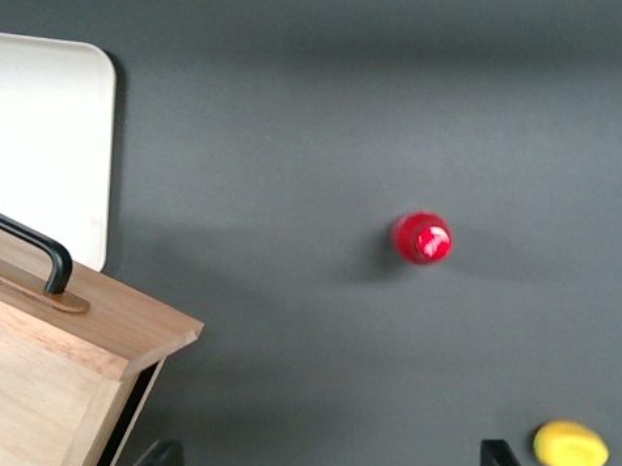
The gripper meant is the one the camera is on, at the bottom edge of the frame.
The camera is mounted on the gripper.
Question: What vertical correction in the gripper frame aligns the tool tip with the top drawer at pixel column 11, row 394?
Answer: Down: 6.7 cm

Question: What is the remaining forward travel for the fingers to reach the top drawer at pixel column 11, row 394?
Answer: 22.1 cm

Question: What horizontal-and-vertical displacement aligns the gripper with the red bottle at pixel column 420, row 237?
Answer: Right: 6.0 cm and up: 5.1 cm

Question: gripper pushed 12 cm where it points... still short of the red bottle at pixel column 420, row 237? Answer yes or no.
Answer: Yes

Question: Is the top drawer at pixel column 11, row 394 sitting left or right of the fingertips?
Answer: Left

